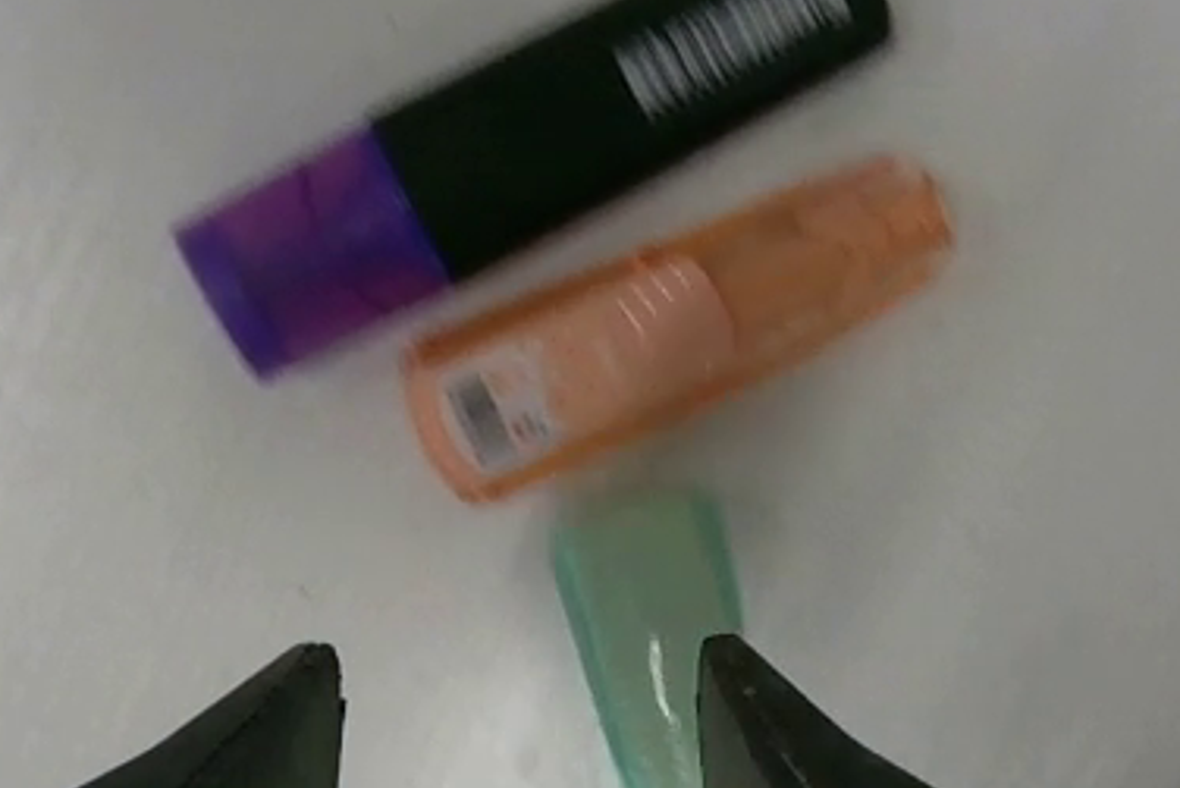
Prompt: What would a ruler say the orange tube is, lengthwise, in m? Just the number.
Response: 0.084

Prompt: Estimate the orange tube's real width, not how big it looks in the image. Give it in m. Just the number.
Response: 0.025

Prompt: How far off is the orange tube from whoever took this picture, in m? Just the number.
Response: 0.180

